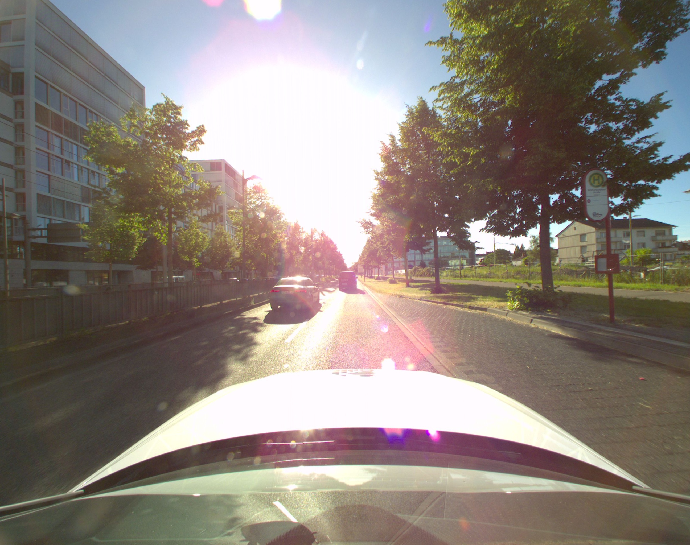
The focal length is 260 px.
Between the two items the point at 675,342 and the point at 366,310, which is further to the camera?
the point at 366,310

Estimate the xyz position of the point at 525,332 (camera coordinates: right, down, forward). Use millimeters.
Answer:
(4014, 1382, 5903)

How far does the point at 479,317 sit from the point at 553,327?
213cm

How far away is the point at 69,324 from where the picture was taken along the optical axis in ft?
15.8

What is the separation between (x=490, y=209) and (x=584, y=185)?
3119mm

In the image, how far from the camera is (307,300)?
34.0 ft

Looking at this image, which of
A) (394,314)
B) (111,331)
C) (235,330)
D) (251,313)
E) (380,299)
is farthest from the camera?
(380,299)

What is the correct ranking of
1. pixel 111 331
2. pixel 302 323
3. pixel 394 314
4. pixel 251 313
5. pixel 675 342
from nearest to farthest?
pixel 675 342 < pixel 111 331 < pixel 302 323 < pixel 394 314 < pixel 251 313

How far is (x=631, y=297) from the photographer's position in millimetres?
10666

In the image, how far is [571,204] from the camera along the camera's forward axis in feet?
23.5

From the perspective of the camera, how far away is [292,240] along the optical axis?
26.9m

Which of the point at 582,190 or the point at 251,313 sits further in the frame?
the point at 251,313

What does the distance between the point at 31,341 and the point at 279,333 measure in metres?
4.28

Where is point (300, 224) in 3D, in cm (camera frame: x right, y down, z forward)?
(-551, -511, 2861)

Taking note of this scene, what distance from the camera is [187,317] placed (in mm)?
7948

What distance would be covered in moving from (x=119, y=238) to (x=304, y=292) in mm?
16783

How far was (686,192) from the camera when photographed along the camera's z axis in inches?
463

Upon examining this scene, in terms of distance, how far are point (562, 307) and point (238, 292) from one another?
478 inches

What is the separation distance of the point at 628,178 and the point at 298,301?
32.0 feet

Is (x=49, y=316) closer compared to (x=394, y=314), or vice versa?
(x=49, y=316)

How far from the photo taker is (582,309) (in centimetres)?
756

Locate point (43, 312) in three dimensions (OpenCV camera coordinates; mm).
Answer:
(-5234, 707, 4412)

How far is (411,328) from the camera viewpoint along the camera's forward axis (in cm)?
700
